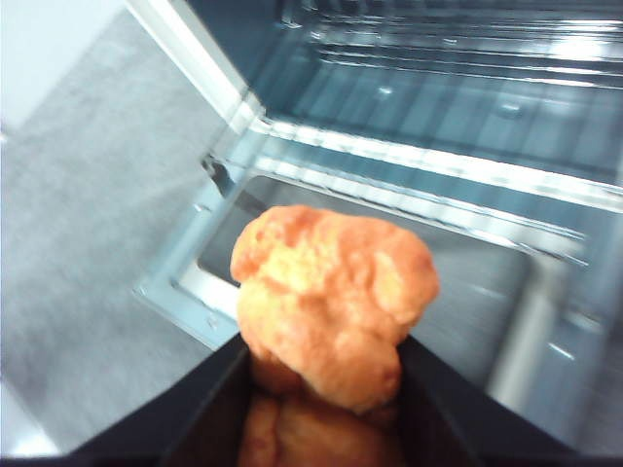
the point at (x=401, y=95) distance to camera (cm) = 35.2
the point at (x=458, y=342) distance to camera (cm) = 26.6
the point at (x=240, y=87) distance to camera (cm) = 33.6
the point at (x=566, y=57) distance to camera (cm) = 30.4
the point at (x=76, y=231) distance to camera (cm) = 48.9
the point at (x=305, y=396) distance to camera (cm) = 9.2
